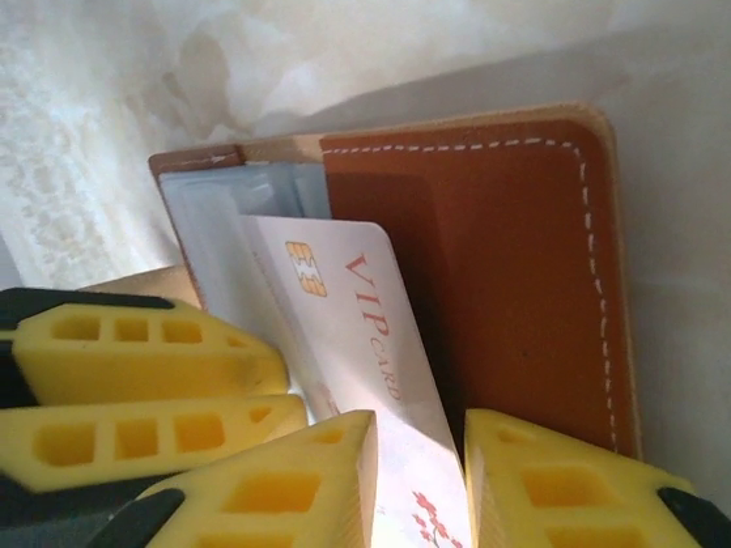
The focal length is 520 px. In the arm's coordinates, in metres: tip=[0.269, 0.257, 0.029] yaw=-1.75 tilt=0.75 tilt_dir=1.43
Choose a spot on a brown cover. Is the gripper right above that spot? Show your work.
Brown cover: pixel (494, 207)
Where the gripper would land: (427, 429)
Error right in the picture ≈ 0.008 m
Error up in the picture ≈ 0.045 m
Picture right, in the arm's axes = (cos(yaw), sin(yaw)) = (cos(-1.75), sin(-1.75)) = (-0.178, -0.984)
Picture up, in the arm's axes = (-sin(yaw), cos(yaw)) = (0.984, -0.178)
Move = error right × picture right + error up × picture up = 0.008 × (-0.178, -0.984) + 0.045 × (0.984, -0.178) = (0.043, -0.016) m
Target = tip + move = (0.269, 0.257) + (0.043, -0.016) = (0.312, 0.241) m
Distance to move = √(0.043² + (-0.016)²) = 0.046 m
Lined up (within 0.02 m)? 0.046 ≥ 0.02, so no
